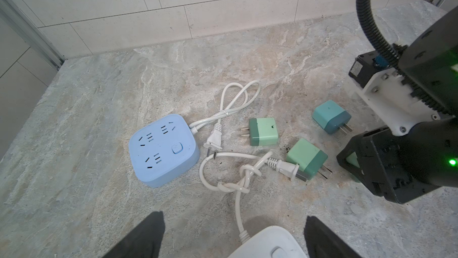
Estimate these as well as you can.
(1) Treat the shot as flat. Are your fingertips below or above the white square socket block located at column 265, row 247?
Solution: above
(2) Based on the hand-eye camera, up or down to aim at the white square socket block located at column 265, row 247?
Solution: down
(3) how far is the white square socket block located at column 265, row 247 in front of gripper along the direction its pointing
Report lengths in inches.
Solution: 1.9 inches
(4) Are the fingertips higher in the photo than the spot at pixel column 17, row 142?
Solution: no
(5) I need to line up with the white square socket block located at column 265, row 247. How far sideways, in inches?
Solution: right by 1.4 inches
